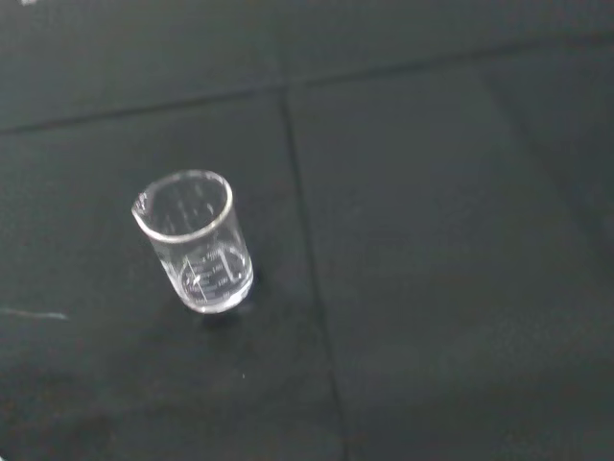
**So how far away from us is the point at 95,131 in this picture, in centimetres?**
About 63.1 centimetres.

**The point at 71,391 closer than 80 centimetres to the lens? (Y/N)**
Y.

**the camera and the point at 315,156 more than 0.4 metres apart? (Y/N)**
Y.

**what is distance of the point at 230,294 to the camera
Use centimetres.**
About 45.7 centimetres.

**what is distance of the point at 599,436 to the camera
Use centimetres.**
About 37.3 centimetres.

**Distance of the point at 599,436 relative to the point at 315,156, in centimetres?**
About 33.3 centimetres.

